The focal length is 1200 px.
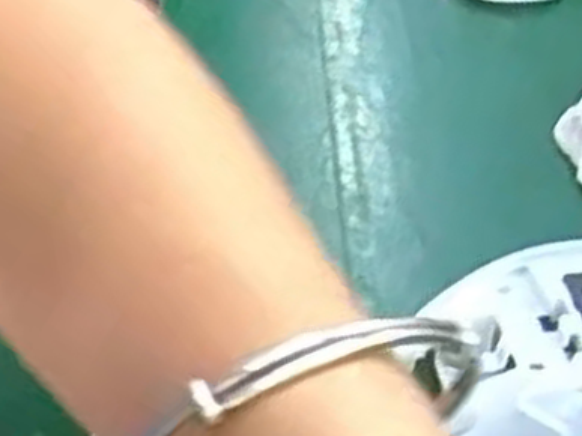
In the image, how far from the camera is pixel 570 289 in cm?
32.8

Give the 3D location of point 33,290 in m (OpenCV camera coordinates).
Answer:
(-0.050, 0.014, 0.230)

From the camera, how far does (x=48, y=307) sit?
227 millimetres

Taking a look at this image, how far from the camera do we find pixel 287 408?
0.18 m

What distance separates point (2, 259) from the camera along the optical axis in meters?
0.23

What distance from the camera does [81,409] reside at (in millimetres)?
233

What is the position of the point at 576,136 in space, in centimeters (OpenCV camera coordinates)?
(10.0, -2.9, 43.3)

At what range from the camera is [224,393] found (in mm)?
180

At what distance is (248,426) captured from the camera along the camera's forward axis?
17.7 cm

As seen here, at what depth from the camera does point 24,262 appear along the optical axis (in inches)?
9.03

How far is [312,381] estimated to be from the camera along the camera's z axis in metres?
0.18
